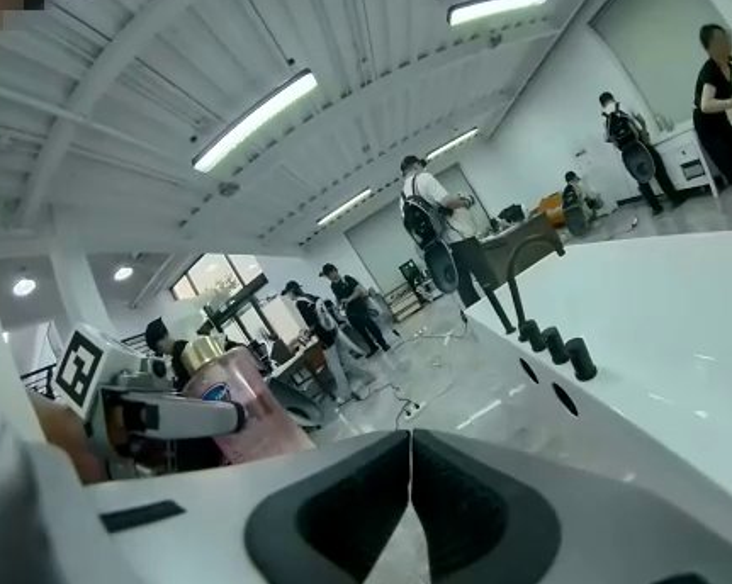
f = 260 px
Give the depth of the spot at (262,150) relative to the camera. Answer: approximately 271.7 cm
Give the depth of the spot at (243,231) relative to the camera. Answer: approximately 418.4 cm
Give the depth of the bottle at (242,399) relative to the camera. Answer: approximately 20.0 cm
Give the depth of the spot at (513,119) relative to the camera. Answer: approximately 421.8 cm
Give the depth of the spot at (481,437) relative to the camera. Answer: approximately 113.2 cm
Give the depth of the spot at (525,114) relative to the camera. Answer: approximately 381.0 cm
